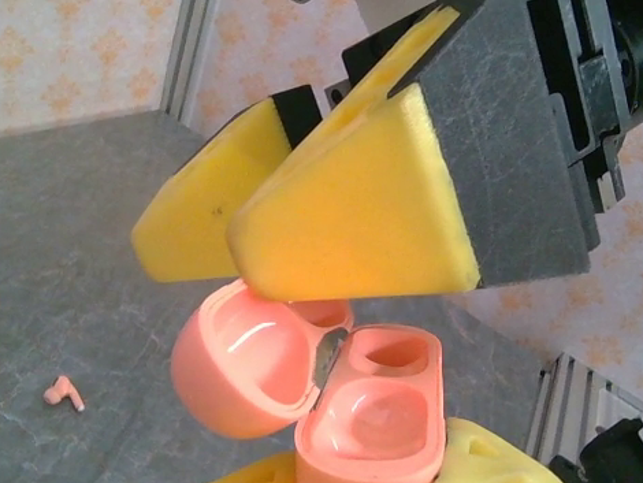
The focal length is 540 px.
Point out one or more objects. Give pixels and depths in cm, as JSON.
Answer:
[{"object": "salmon earbud", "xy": [60, 396], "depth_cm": 42.2}, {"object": "salmon charging case", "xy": [370, 449], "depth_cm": 7.6}]

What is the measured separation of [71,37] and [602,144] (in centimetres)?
73.1

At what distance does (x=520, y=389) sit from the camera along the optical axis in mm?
646

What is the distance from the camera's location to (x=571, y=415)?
2.100 feet

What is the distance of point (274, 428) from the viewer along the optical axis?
73 millimetres

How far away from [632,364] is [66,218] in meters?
0.742

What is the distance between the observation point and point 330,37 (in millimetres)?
768

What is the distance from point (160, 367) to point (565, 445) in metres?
0.456

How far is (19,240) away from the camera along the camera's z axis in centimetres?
55.0

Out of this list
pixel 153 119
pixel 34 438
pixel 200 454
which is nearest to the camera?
pixel 34 438

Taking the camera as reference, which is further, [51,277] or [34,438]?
[51,277]

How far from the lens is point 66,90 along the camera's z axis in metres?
0.741

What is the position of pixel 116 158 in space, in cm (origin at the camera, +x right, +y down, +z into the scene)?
(-26.8, -10.9, 72.9)

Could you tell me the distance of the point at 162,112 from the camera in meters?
0.884

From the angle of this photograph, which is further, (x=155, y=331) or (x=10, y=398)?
(x=155, y=331)

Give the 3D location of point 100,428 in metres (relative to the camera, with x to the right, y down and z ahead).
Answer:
(-0.171, 0.146, 0.419)

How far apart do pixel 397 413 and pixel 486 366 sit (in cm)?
62.4

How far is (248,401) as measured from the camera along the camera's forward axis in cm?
6.9
